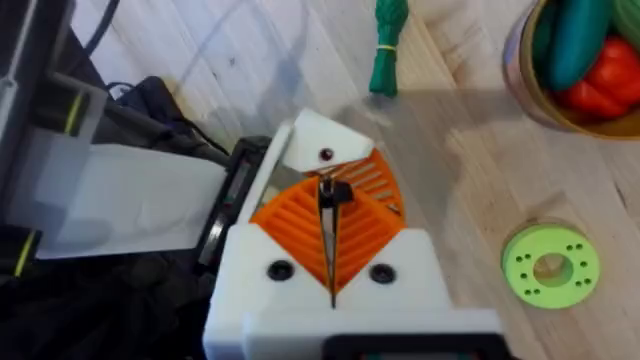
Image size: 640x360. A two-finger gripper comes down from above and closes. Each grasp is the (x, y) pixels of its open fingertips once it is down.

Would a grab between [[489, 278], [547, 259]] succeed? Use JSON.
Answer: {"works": true}

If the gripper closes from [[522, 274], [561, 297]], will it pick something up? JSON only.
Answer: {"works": false, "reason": "too_narrow"}

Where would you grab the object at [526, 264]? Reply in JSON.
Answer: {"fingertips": [[499, 292], [545, 257]]}

